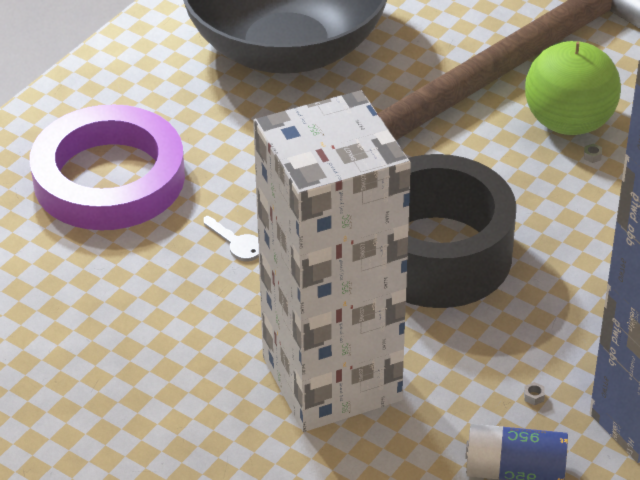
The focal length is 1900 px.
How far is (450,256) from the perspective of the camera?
4.174 ft

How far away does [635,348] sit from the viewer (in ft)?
3.777

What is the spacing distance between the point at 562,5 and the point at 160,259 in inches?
15.86

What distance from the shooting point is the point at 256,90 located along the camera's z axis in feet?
4.839

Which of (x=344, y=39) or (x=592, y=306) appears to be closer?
(x=592, y=306)

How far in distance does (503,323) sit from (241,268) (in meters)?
0.188

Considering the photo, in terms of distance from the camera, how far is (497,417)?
1.233 metres

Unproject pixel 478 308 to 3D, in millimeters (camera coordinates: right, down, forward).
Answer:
(109, 47, 1304)

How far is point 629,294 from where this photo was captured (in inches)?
44.61

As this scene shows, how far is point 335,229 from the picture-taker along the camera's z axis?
1111mm

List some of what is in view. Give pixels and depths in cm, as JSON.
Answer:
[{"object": "box", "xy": [332, 257], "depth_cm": 112.6}]

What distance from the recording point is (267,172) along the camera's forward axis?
1.130 metres

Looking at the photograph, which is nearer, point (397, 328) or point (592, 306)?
point (397, 328)

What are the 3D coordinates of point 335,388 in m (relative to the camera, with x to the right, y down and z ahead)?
(0.010, 0.094, 1.208)

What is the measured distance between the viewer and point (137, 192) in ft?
4.448

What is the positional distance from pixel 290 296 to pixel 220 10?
429 millimetres

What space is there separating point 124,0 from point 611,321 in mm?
2011

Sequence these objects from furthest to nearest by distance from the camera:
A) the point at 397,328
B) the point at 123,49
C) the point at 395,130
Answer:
1. the point at 123,49
2. the point at 395,130
3. the point at 397,328
